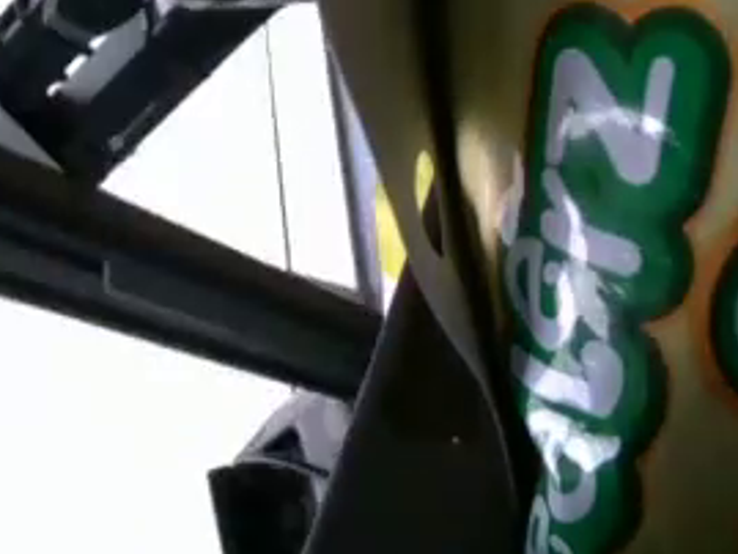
1. I'm trying to figure out if point <336, 333> or point <89, 127> is closer to the camera. Which?
point <336, 333>
2. Using depth, how far is point <130, 113> from point <100, 149>? I need it in centimetres. Digits only.
3.6
3. Compute the norm of the vector from point <336, 333> to point <165, 31>. I need it in centimetres. Digits only.
29.2
4. Distance, point <89, 127> to point <42, 116>? I need it in centimetres. Digits only.
3.0
5. How far does point <165, 31> lie from the point of view of this shot? I need it in centimetres. Digits only.
59.1
6. How far off is point <100, 149> from whoever took this picture? I need it in centimetres. Digits only.
64.8
7. Give the depth of point <42, 116> relative to the camera. I need it in centimetres. Digits only.
63.0
8. What's the distance from my viewpoint to point <130, 113>? I need it in centimetres. Digits only.
63.4
